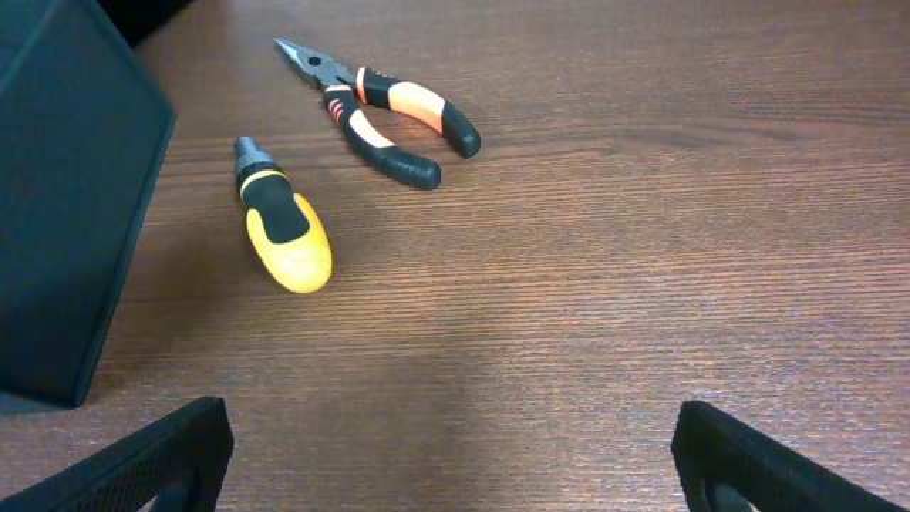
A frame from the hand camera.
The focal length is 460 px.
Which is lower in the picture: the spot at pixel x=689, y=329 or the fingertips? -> The fingertips.
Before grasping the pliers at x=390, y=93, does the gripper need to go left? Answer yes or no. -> Yes.
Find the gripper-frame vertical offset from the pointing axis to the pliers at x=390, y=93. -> Up: 5 cm.
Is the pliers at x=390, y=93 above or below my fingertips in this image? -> Above.
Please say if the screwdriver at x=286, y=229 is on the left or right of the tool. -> Left.
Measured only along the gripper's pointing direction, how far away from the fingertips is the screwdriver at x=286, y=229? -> Roughly 11 cm.
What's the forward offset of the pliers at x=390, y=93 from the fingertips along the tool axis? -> Roughly 20 cm.
